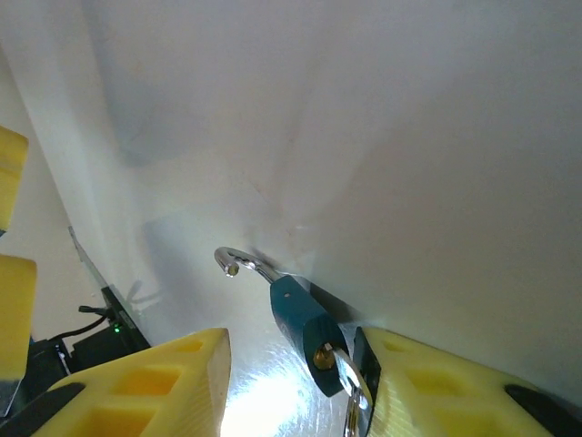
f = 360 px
The arm's lateral step to align the jaws with the key at (297, 320) is 0.1 cm to the right.
